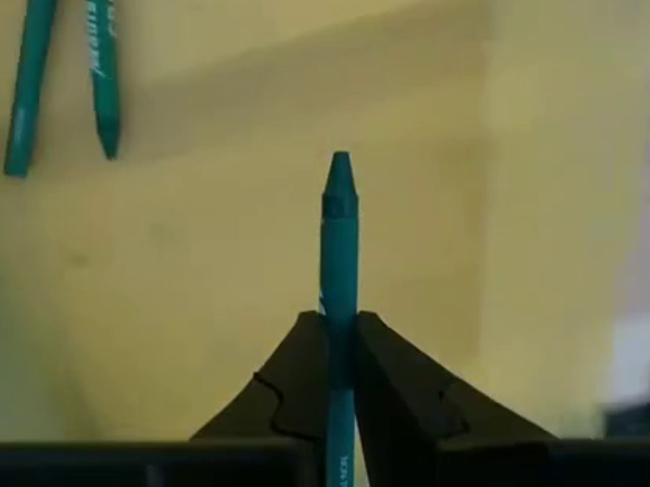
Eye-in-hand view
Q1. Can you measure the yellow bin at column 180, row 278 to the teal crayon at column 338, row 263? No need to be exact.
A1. 122 mm

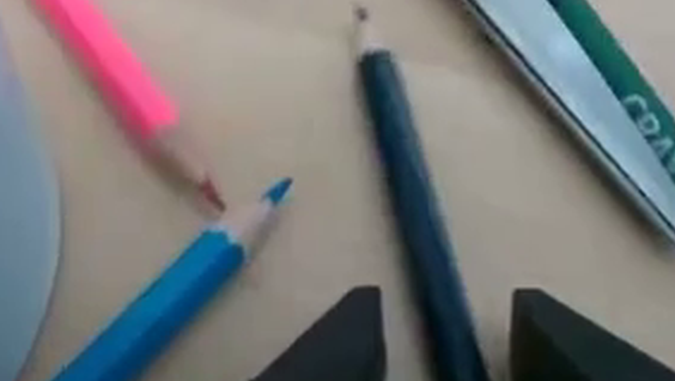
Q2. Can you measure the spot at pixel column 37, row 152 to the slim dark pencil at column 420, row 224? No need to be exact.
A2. 56 mm

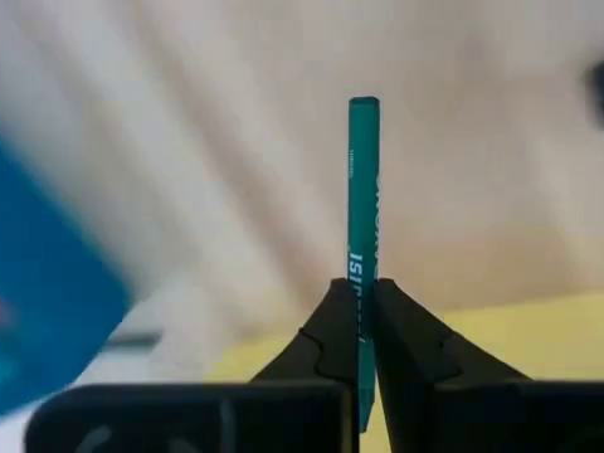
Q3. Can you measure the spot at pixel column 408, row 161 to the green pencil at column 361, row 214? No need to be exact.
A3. 93 mm

